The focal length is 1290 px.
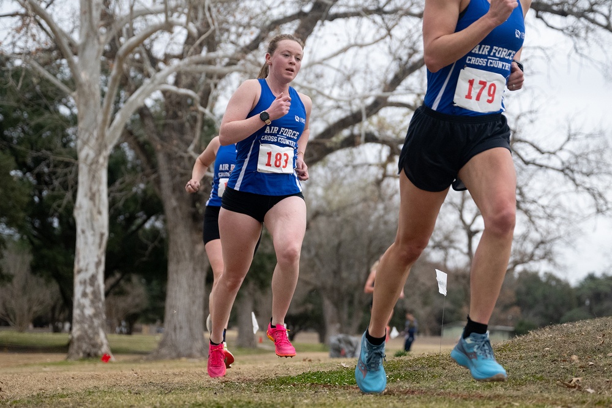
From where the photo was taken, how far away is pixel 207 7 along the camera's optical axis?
29.8m

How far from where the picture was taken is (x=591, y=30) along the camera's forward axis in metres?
34.7

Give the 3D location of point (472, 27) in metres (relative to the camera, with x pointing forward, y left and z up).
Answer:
(6.30, -0.82, 0.86)

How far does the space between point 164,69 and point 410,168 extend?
971 inches

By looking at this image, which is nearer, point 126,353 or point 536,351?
point 536,351

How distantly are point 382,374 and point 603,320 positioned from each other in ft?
22.4

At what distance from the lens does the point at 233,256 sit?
919 cm

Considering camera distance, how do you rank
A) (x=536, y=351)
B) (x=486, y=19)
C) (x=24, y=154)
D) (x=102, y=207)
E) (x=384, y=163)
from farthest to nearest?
(x=24, y=154) > (x=384, y=163) > (x=102, y=207) > (x=536, y=351) > (x=486, y=19)

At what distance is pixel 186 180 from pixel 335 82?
4.60 metres

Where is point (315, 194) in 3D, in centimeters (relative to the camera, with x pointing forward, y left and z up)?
(6487, -48, 48)

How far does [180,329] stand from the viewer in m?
33.3

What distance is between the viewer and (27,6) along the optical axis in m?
24.6

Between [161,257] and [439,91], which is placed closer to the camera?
[439,91]

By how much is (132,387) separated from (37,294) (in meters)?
65.7

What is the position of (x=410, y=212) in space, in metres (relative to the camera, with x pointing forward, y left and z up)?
(6.79, -0.55, -0.04)

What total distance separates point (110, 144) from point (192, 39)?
474 centimetres

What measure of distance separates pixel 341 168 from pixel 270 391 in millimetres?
39250

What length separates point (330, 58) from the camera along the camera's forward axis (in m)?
32.4

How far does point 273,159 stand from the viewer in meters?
9.07

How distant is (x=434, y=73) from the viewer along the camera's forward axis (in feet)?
22.2

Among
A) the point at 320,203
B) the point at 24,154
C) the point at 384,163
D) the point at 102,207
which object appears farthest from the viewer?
the point at 320,203

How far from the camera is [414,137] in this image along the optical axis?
6.78 m

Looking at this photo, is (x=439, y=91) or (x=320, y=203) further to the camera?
(x=320, y=203)
